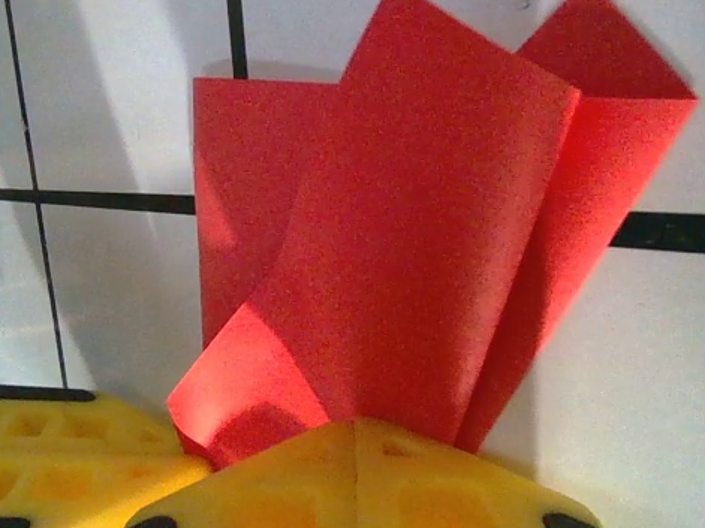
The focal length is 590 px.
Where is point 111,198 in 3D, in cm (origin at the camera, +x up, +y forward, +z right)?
(1.6, 13.8, -5.7)

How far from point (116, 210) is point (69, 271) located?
0.037 m

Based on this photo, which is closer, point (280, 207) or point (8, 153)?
point (280, 207)

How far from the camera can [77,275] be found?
0.160m

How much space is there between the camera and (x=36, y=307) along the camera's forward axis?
0.186m

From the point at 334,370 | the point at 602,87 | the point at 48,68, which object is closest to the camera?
the point at 602,87

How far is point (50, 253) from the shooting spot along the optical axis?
17.0cm

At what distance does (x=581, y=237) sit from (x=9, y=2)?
16.6 centimetres

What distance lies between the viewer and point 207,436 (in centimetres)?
11.9

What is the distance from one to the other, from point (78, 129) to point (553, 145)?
4.80 inches

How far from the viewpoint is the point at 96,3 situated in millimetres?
126

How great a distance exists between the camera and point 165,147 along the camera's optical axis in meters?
0.118

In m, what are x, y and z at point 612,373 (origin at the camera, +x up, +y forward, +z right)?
(-0.012, 0.067, 0.029)

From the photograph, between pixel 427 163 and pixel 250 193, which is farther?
pixel 250 193

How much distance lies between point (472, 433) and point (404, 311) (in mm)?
19

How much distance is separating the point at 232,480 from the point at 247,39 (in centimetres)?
6.7

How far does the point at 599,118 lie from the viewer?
60 mm

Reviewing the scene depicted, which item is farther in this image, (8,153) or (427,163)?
(8,153)

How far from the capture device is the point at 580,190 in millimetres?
63

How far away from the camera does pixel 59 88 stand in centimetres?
14.6

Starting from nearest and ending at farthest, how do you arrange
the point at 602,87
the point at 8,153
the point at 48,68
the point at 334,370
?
1. the point at 602,87
2. the point at 334,370
3. the point at 48,68
4. the point at 8,153

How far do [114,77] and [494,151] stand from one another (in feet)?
0.313

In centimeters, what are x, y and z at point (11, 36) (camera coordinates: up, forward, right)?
(6.4, 16.0, -9.6)
